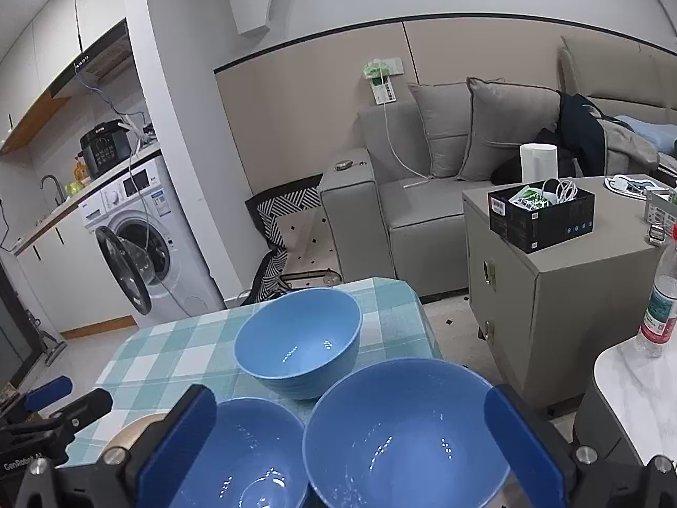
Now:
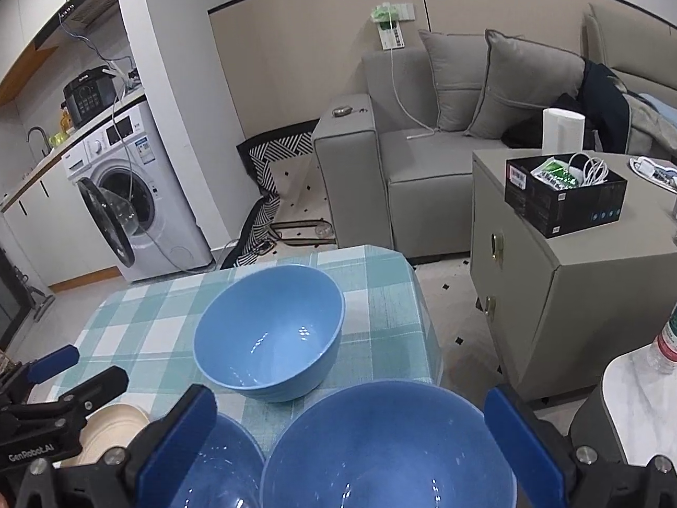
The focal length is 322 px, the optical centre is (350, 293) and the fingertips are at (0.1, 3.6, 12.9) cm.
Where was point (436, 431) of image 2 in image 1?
[445, 397]
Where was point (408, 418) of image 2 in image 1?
[420, 390]
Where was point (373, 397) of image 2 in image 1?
[387, 374]
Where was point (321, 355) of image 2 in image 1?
[342, 352]
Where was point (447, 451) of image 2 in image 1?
[456, 413]
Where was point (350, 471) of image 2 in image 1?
[376, 436]
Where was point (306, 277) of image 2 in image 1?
[326, 296]
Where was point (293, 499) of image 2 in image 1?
[330, 457]
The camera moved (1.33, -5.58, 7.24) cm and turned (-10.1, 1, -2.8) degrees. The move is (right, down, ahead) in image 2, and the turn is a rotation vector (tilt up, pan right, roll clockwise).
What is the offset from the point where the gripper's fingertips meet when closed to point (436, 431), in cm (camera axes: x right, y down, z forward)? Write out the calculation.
In image 1: (445, 397)
Lens distortion: significant, but it mostly cancels in the depth
Corrected for the turn = (445, 397) rotated by (10.1, -1, 2.8) degrees = (432, 341)
Shift in y = 341 − 431 = -90 px
Pixels from centre = 341 − 293 = 48 px
Depth = (focal length × move down − pixels from centre × move ahead) ÷ shift = (322 × (-5.58) − 48 × 7.24) ÷ (-90) = (-1796.76 − 347.52) ÷ (-90) = -2144.28 ÷ (-90) = 23.8 cm
Right of the camera ≈ 7.1 cm
Down from the camera ≈ 11.3 cm
From the fingertips = (right, down, depth) − fingertips = (7.1, 11.3, 23.8) − (0.1, 3.6, 12.9) = (7.0, 7.7, 10.9) cm
Between the fingers? no
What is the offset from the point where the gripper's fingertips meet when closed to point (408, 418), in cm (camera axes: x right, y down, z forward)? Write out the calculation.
In image 1: (420, 390)
Lens distortion: small
Corrected for the turn = (420, 390) rotated by (10.1, -1, 2.8) degrees = (408, 333)
Shift in y = 333 − 418 = -85 px
Pixels from centre = 333 − 293 = 40 px
Depth = (focal length × move down − pixels from centre × move ahead) ÷ shift = (322 × (-5.58) − 40 × 7.24) ÷ (-85) = (-1796.76 − 289.6) ÷ (-85) = -2086.36 ÷ (-85) = 24.5 cm
Right of the camera ≈ 4.8 cm
Down from the camera ≈ 10.3 cm
From the fingertips = (right, down, depth) − fingertips = (4.8, 10.3, 24.5) − (0.1, 3.6, 12.9) = (4.7, 6.7, 11.6) cm
Between the fingers? no
